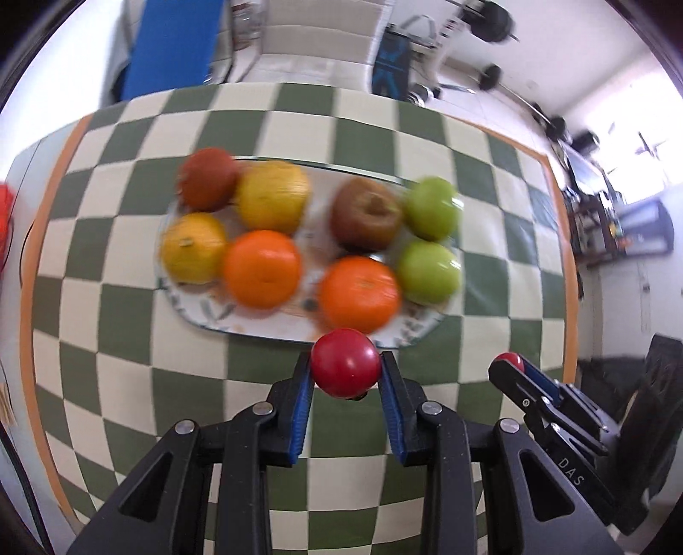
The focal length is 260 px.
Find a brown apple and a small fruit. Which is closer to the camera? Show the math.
Brown apple: pixel (366, 218), depth ≈ 19.7 cm
Small fruit: pixel (193, 245), depth ≈ 16.6 cm
Compare the depths: 16.6 < 19.7
Closer to the camera: small fruit
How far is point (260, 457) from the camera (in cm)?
6.3
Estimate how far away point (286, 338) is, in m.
0.206
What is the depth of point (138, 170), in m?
0.213
